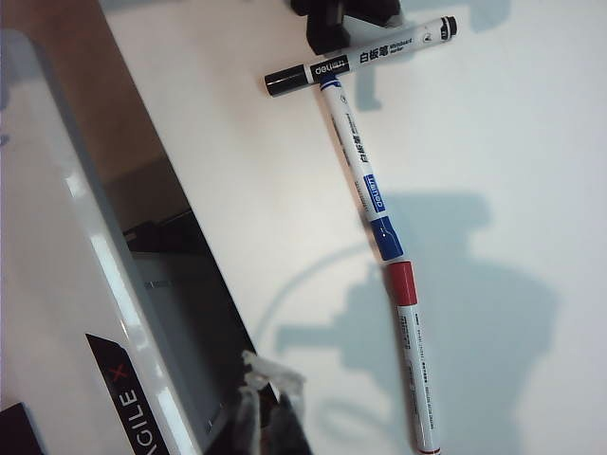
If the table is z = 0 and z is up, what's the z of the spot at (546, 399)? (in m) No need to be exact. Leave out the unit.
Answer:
0.00
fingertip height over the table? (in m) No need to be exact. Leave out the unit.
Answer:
0.24
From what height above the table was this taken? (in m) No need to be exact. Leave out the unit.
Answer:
0.34
